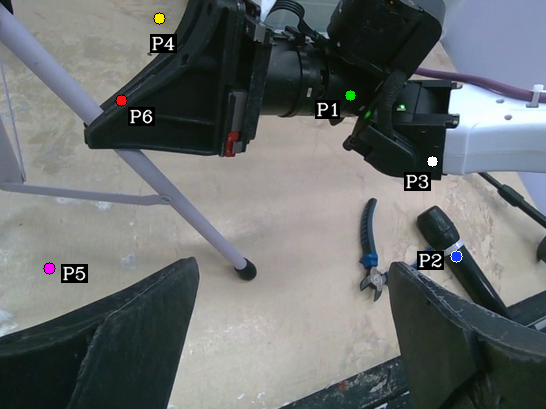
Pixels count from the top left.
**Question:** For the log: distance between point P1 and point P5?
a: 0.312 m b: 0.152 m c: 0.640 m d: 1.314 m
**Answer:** a

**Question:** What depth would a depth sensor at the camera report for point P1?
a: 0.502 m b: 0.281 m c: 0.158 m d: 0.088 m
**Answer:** b

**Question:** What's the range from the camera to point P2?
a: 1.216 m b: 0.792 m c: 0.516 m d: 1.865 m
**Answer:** c

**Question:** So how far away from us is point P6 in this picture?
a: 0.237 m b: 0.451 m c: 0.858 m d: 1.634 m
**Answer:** a

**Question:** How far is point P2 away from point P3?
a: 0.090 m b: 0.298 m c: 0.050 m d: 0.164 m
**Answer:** b

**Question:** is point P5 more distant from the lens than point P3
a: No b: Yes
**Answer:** b

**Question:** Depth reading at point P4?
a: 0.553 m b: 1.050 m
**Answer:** a

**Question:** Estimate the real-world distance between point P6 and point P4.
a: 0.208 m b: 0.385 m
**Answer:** b

